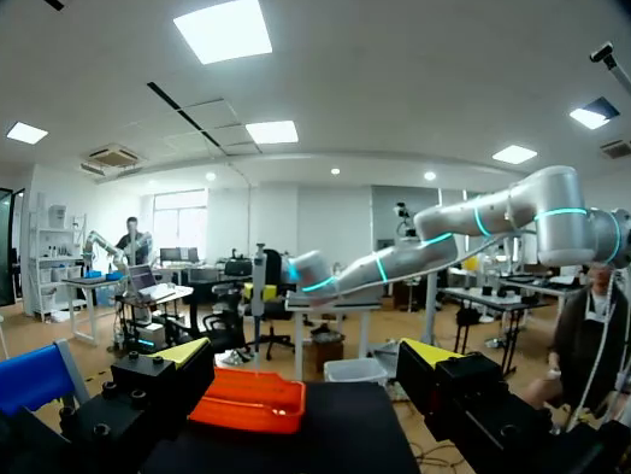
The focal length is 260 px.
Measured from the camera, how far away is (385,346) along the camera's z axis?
2355 mm

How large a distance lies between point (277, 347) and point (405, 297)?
286.4 cm

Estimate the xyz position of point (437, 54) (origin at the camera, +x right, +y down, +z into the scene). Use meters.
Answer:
(0.995, -1.469, 1.496)

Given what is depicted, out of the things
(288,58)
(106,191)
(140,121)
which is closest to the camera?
(288,58)

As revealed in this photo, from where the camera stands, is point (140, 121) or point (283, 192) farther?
point (283, 192)

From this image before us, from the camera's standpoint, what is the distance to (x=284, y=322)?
11.819ft

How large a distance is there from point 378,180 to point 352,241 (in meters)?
1.396

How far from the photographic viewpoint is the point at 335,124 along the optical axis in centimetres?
296.0

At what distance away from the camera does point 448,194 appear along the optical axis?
5.507 m

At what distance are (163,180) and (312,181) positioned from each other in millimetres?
3055

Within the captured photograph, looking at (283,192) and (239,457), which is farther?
(283,192)

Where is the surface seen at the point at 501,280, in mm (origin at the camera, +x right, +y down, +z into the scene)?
(2973, 645, 3248)

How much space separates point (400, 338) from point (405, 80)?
114.99 inches

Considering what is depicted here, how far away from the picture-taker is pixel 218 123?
2.695 m

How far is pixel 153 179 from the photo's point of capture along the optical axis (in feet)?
13.597

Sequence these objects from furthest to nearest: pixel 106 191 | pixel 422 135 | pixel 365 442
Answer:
pixel 106 191, pixel 422 135, pixel 365 442

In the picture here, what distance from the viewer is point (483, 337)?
273.4 cm

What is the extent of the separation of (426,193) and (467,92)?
12.417 feet

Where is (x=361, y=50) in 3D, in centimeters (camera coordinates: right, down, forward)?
(37.7, -145.8, 158.3)

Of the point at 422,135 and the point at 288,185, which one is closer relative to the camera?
the point at 422,135

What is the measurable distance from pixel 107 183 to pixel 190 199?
2059mm

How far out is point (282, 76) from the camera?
1.941 metres

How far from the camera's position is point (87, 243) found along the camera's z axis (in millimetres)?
1859
